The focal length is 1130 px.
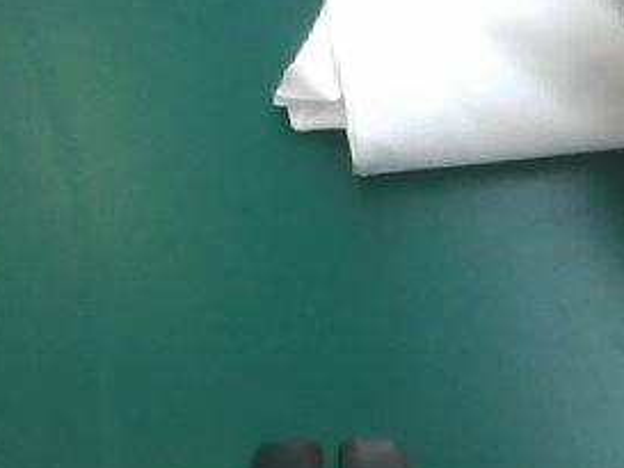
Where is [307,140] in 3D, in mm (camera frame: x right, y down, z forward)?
(-2, -37, 442)

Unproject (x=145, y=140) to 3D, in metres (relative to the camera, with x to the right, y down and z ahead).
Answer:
(-0.068, -0.038, 0.462)

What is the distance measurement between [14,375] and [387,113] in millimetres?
180

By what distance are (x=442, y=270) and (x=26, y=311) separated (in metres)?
0.169

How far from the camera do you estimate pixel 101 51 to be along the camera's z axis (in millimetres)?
479

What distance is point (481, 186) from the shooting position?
418 millimetres

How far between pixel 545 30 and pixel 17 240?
0.227 meters

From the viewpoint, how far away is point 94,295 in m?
0.450

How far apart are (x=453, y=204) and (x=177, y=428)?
133 millimetres

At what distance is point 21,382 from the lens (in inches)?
17.64

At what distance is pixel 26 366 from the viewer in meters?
0.450

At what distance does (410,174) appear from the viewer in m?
0.426

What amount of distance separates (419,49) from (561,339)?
0.125 metres

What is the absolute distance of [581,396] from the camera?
1.273ft

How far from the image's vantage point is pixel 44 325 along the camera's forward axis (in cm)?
45.2

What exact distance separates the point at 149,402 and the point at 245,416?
3.9 centimetres

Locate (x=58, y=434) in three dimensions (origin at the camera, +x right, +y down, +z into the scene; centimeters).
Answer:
(-9.8, 7.8, 43.8)

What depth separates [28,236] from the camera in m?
0.465
